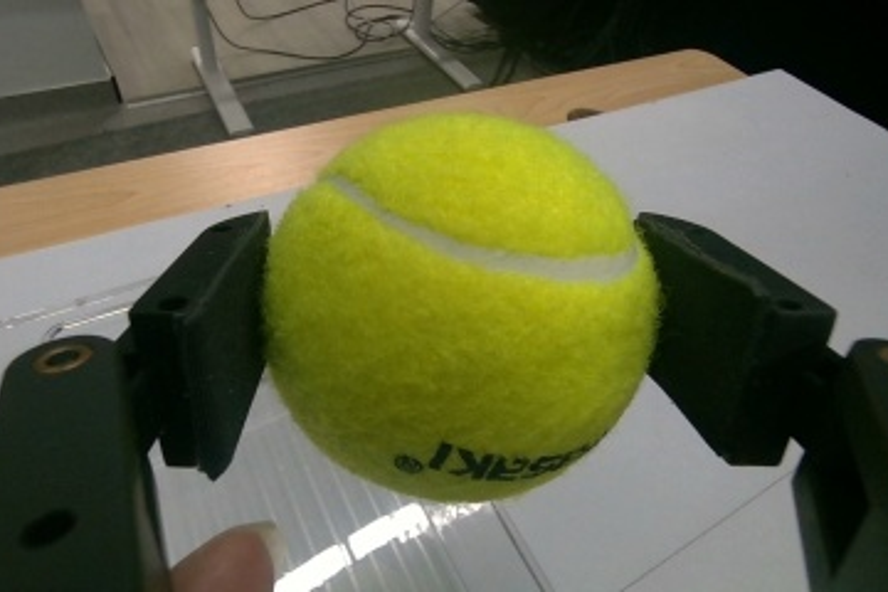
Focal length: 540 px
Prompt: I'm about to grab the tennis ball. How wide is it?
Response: 6.8 cm.

